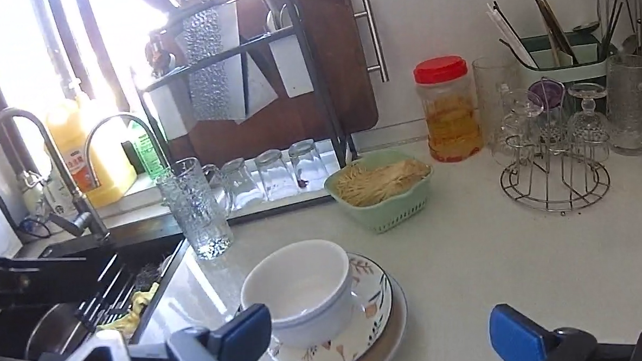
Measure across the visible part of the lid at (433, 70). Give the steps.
Physical size ≈ 9.0 cm
Opposite edges: (413, 75), (466, 64)
Size in pixels = √((466 − 413)² + (75 − 64)²) = 54 px
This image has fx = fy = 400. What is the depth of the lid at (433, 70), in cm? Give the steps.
Depth = focal length × physical size / size in pixels = 400 × 9.0 / 54 = 66.7 cm
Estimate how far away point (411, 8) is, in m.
0.640
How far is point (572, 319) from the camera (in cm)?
36.8
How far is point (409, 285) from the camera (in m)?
0.473
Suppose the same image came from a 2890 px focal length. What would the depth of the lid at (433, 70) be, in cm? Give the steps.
Depth = focal length × physical size / size in pixels = 2890 × 9.0 / 54 = 481.7 cm
